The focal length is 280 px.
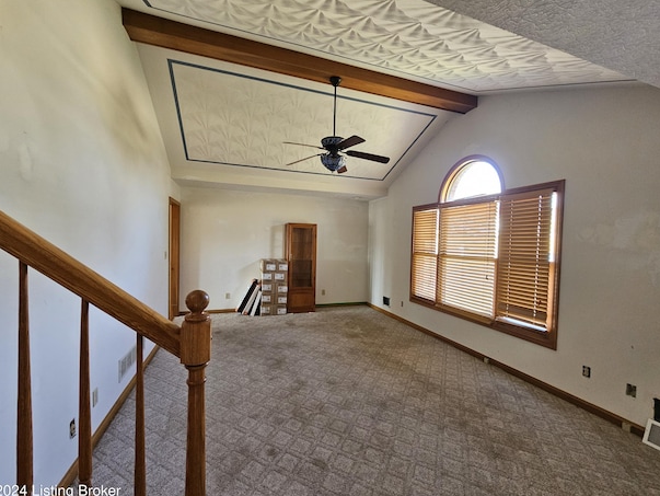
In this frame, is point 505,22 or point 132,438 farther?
point 132,438

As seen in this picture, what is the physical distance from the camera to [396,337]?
442 centimetres

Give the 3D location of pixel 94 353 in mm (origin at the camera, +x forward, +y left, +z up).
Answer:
(2015, 1683, -753)

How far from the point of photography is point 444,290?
4320 mm

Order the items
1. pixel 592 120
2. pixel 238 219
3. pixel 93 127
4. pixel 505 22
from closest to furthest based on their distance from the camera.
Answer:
pixel 505 22
pixel 93 127
pixel 592 120
pixel 238 219

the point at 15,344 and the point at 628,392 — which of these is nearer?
the point at 15,344

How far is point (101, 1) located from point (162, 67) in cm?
97

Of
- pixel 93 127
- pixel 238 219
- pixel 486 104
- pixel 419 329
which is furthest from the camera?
pixel 238 219

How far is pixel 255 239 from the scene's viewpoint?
19.6 ft

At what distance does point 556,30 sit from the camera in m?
1.24

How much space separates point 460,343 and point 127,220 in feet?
14.0

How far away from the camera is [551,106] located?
2.88 metres

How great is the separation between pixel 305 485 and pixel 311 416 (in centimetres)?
67

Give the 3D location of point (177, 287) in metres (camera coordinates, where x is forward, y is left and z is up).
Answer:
(5.41, 2.92, -0.76)

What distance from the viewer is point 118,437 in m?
2.07

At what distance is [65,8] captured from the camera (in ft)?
5.51

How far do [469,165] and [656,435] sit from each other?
3.23 m

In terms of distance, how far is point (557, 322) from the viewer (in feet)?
9.09

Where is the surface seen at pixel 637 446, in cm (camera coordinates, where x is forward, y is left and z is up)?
(207, -232, -149)

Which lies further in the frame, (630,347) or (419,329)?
(419,329)

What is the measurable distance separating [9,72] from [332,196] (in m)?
5.11

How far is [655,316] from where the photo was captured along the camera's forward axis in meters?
2.17

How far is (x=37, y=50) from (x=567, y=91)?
4.06 m
